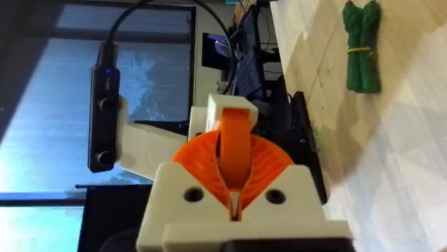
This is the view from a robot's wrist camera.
Prompt: Give the 3D distance separating the green bundled vegetable at (361, 46) and point (255, 158). [cm] Digits only.
Response: 20.6

Prompt: the depth at the green bundled vegetable at (361, 46)? [cm] Digits only.
Response: 26.6

Prompt: between point (76, 154) and point (394, 95) which is further from camera
Response: point (76, 154)

